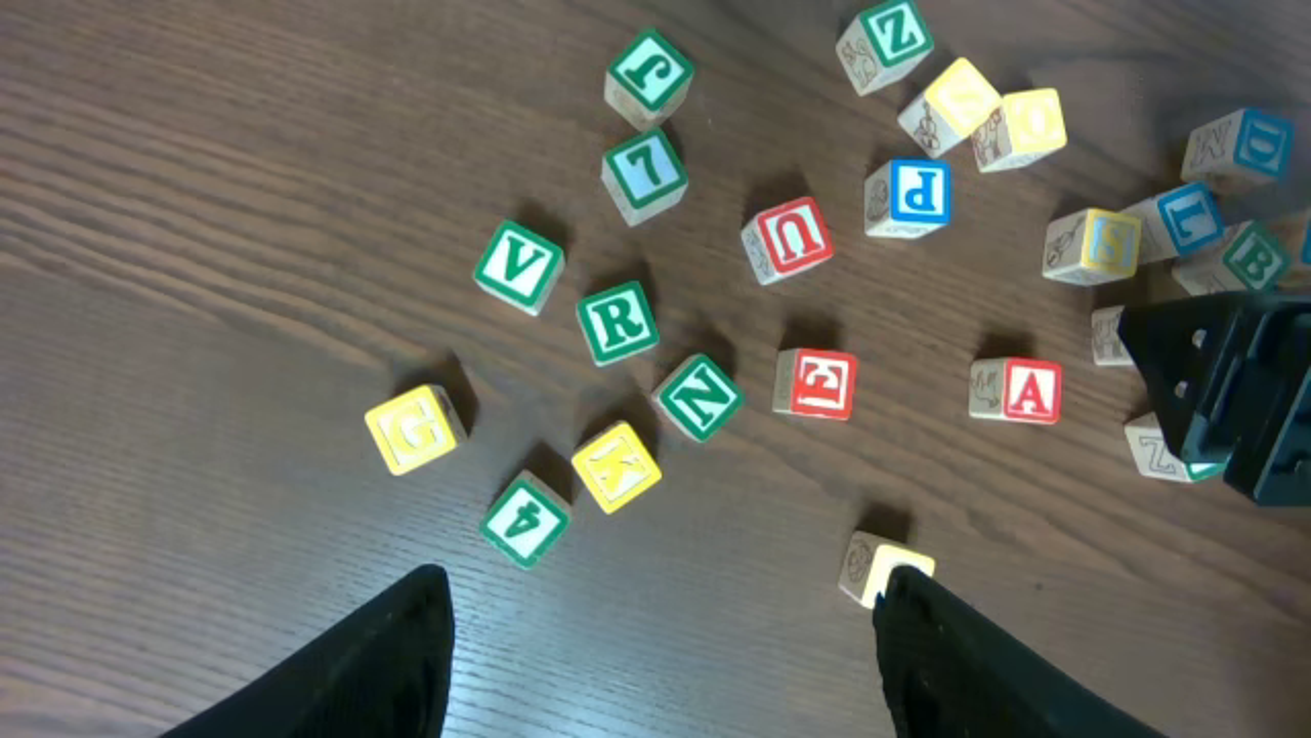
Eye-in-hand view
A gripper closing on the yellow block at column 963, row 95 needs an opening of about 1.2 in.
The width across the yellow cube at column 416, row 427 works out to 1.3 in.
